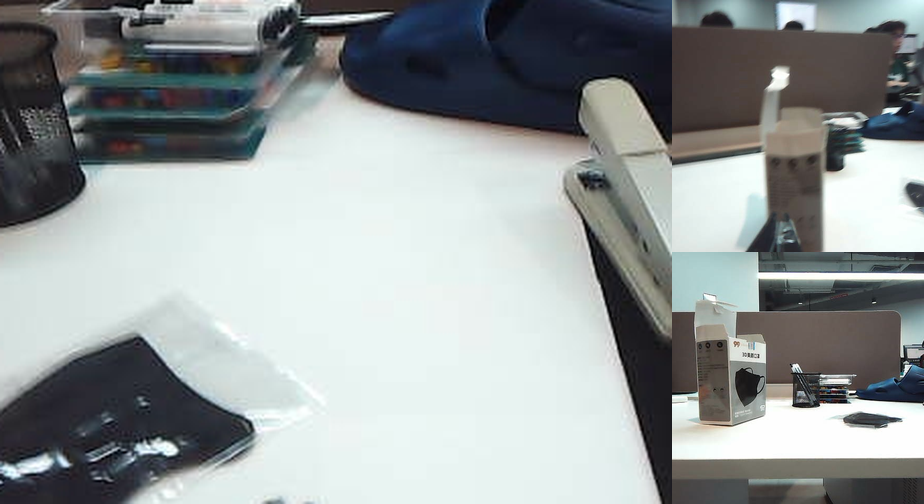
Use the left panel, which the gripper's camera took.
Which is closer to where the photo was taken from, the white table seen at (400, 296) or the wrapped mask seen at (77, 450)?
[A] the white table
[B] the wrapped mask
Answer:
B
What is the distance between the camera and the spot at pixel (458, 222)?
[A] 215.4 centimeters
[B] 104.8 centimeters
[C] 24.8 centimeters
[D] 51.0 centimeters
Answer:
D
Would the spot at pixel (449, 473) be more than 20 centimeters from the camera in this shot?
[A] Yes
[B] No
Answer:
A
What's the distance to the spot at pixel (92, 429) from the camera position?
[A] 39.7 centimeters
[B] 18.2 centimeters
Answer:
A
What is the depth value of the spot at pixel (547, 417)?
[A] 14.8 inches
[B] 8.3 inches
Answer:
A
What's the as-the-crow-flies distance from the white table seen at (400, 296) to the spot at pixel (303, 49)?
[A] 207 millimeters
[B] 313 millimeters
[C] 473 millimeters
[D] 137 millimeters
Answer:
B
